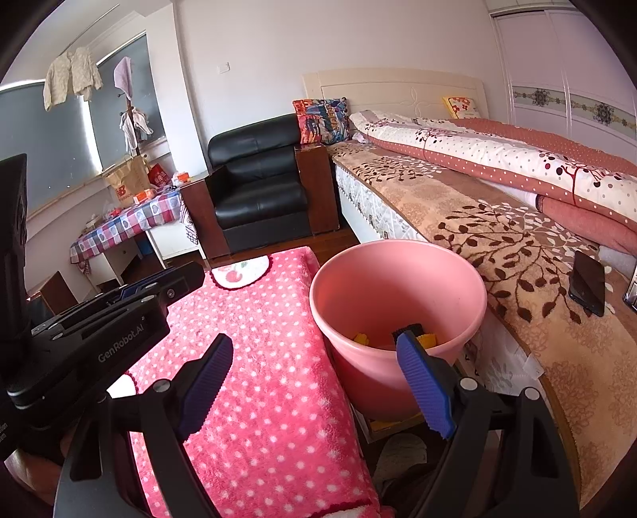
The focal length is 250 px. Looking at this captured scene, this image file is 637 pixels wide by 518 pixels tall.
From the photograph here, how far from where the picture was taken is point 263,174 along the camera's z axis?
5.425 ft

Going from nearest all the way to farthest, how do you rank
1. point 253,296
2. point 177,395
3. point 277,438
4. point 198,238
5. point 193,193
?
point 177,395, point 277,438, point 253,296, point 193,193, point 198,238

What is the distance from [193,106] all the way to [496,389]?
7.933 ft

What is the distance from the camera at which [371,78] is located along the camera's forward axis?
1.482 m

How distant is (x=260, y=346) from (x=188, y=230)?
137.1cm

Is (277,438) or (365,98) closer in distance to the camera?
(277,438)

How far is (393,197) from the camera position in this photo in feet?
2.056

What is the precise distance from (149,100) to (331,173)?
1779mm

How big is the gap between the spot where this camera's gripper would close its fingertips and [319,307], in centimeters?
17.1

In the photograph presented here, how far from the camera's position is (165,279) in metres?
0.131

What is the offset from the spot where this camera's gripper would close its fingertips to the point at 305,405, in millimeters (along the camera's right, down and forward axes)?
(-12, 93, 81)

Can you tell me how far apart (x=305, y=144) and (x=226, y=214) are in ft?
2.454

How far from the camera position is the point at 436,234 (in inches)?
17.47

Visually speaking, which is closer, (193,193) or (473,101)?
(193,193)

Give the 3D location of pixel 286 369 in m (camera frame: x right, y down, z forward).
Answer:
(-0.033, 0.110, 0.254)

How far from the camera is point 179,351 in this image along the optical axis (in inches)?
11.92

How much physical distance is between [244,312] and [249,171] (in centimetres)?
156.0

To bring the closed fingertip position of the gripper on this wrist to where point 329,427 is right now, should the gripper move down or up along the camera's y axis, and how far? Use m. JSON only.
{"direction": "down", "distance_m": 0.103}

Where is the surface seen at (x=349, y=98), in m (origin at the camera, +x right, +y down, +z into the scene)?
(0.254, -1.339, 1.558)

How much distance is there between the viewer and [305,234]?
1527mm

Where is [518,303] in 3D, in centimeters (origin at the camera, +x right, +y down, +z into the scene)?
(27.6, 4.5, 24.9)

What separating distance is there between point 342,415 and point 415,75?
2.346 m

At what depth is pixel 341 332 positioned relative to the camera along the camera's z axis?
0.381 metres

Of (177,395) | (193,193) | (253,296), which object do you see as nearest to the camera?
(177,395)

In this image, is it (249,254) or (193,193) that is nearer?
(193,193)

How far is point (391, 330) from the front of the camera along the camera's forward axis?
436 mm

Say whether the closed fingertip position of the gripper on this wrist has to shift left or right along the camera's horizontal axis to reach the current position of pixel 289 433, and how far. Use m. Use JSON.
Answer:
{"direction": "left", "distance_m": 0.027}
